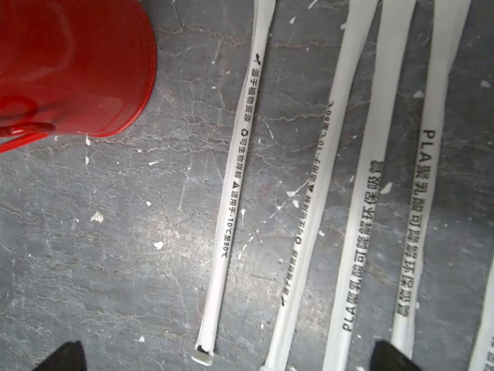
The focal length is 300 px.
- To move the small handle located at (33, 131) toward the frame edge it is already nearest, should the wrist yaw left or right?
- right
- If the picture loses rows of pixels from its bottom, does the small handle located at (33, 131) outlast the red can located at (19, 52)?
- no
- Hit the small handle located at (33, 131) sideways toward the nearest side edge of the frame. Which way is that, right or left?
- left
